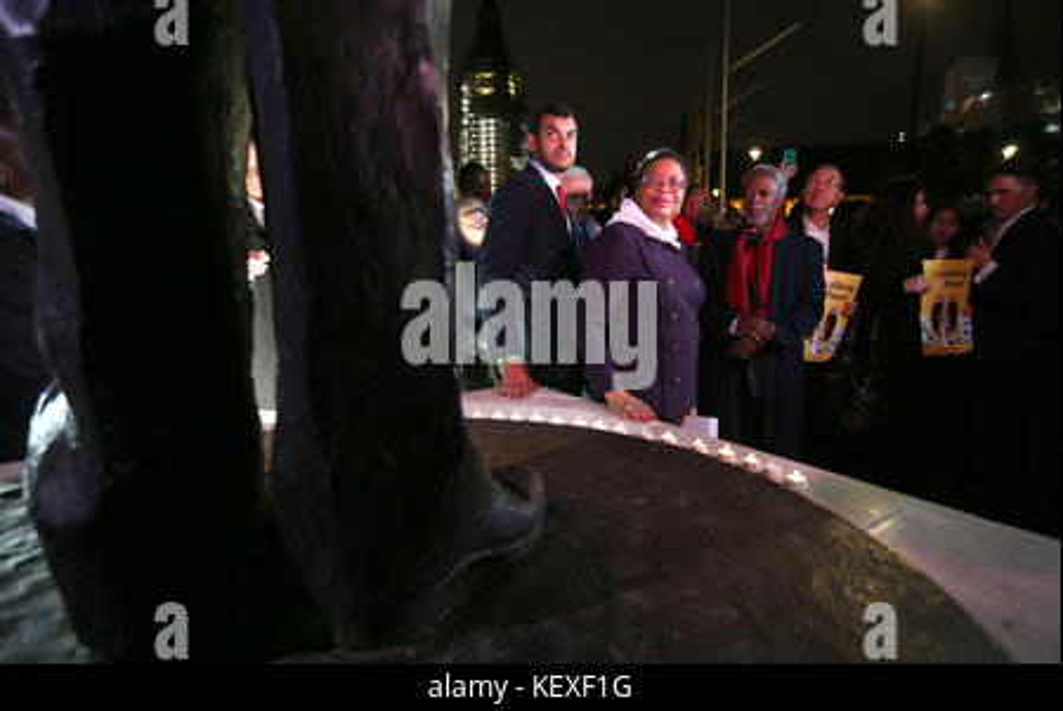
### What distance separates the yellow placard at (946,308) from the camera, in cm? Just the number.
264.4

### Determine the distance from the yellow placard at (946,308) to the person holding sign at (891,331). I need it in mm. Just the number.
220

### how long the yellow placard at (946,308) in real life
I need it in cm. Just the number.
37.7

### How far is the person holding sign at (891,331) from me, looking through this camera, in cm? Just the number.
270.0

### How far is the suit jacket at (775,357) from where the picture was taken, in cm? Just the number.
242.2

